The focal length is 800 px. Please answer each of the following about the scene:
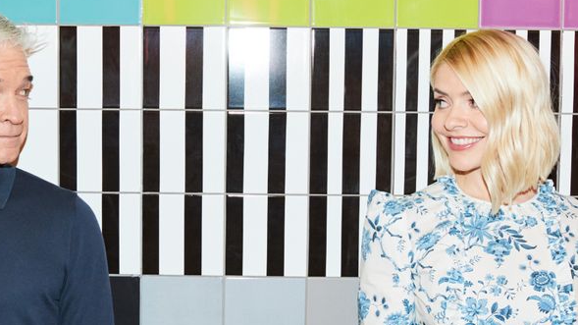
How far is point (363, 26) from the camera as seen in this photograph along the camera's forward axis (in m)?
2.21

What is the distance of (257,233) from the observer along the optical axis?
2180mm

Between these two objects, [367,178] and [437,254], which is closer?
[437,254]

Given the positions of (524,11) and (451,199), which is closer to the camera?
(451,199)

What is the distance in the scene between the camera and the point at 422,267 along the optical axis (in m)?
1.52

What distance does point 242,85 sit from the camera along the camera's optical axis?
218 cm

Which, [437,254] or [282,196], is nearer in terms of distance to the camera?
[437,254]

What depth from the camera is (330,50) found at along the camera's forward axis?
7.21 feet

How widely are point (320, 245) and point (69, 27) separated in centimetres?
90

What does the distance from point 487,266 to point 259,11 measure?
1005 mm

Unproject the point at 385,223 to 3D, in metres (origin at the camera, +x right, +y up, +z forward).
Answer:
(0.18, -0.12, 1.53)

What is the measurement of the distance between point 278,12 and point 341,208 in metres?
0.55

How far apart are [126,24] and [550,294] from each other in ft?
4.22

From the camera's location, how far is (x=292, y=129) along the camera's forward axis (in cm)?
219

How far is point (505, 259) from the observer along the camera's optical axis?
60.0 inches

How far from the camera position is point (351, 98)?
86.8 inches

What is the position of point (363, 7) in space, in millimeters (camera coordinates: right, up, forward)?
(197, 412, 2208)

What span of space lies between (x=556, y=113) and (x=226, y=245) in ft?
3.19

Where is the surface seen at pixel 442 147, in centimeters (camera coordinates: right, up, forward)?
(31, 3, 166)

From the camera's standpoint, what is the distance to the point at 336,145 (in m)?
2.20

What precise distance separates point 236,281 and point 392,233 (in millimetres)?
758
